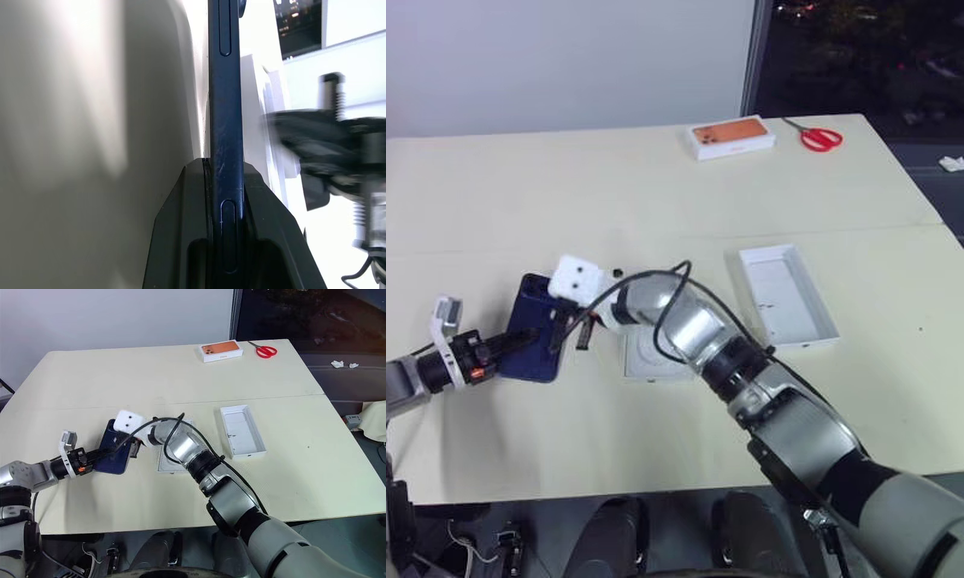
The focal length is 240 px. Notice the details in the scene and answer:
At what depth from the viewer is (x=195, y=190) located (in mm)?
71

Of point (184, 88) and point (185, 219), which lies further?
point (184, 88)

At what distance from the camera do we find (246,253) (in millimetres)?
61

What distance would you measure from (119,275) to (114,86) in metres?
0.073

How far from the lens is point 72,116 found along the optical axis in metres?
0.080

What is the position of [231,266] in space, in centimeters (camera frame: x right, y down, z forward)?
(1.0, 3.2, 6.1)

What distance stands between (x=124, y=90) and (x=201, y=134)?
70mm

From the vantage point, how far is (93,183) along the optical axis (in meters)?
0.082

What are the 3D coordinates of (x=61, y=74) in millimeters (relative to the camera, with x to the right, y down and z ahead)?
(-44, -24, 79)

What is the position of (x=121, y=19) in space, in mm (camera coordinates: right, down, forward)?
(-33, -59, 109)

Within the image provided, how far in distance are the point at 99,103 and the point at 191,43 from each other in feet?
0.354

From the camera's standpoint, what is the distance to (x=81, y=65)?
86mm

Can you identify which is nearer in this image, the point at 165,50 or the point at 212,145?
the point at 212,145

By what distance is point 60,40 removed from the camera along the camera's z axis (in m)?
0.080

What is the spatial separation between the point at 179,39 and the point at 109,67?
0.076 metres

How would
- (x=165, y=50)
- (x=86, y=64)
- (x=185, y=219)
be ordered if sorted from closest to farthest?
(x=185, y=219)
(x=86, y=64)
(x=165, y=50)

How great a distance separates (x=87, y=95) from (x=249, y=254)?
75 millimetres

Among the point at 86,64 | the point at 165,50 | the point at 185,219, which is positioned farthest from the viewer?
the point at 165,50

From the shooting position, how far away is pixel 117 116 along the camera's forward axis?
0.096 meters

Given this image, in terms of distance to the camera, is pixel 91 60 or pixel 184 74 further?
pixel 184 74

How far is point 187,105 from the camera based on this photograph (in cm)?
15.0

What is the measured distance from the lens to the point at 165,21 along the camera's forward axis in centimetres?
14.7

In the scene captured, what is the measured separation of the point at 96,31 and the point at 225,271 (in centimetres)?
9.8
